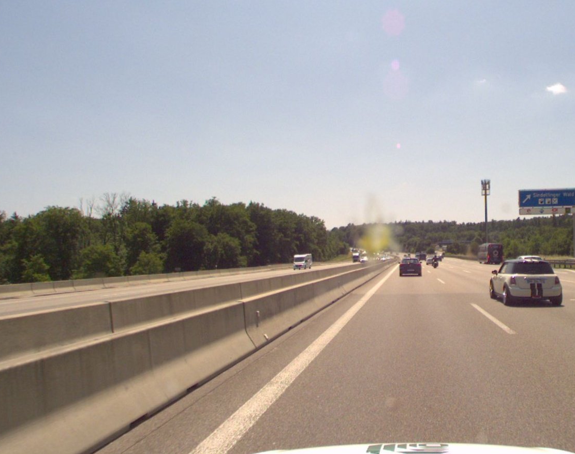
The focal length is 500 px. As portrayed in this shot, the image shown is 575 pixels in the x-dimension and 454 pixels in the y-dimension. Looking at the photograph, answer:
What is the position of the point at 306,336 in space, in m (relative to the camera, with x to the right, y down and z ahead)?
(0.43, 2.13, 9.90)

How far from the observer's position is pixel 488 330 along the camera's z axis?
9.50 m

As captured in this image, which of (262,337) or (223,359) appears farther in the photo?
(262,337)

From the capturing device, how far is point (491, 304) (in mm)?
14421

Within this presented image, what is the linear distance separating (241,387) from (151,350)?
1194mm

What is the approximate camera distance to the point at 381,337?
30.8 feet

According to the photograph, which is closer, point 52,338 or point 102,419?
point 102,419

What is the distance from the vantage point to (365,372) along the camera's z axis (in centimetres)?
658

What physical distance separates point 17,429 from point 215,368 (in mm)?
3159

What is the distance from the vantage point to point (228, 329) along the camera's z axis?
7.83 meters

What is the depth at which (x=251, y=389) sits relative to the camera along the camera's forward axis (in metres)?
6.09

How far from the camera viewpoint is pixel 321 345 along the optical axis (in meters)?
8.77

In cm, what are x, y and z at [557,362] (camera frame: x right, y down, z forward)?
(378, 188, 632)

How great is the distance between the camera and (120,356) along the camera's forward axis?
5.13 metres

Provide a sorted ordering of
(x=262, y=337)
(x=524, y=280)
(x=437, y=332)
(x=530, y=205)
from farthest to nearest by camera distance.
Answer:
1. (x=530, y=205)
2. (x=524, y=280)
3. (x=437, y=332)
4. (x=262, y=337)

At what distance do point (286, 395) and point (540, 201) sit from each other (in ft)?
186

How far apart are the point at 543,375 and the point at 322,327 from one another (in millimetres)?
6014

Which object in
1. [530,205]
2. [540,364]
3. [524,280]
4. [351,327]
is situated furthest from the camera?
[530,205]

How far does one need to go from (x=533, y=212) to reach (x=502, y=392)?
55.6 m

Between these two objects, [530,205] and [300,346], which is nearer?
[300,346]

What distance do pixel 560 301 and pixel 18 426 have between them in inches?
485

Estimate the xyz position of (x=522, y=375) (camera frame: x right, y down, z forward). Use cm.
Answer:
(300, 188, 584)

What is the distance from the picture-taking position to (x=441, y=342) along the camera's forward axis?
8534 millimetres
